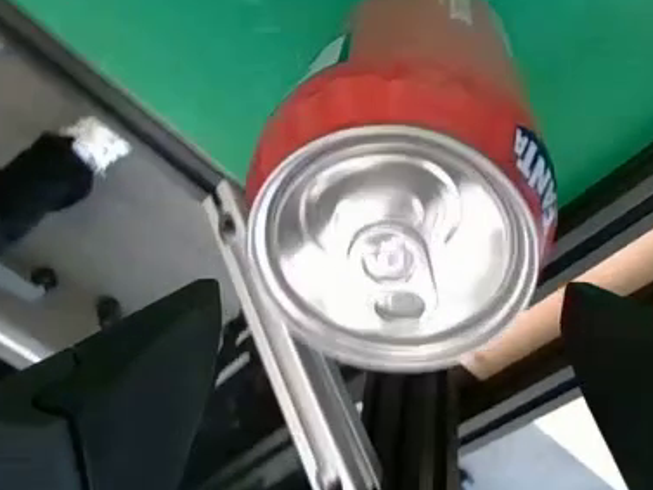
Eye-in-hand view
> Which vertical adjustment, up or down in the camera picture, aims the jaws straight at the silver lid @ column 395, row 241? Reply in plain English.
In the camera picture, the jaws need to travel toward the silver lid @ column 395, row 241 by going up.
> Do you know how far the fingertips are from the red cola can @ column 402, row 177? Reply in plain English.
The distance from the fingertips to the red cola can @ column 402, row 177 is 1.0 inches.
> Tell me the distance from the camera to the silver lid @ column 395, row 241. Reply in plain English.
Looking through the camera, the silver lid @ column 395, row 241 is about 4.2 inches away.
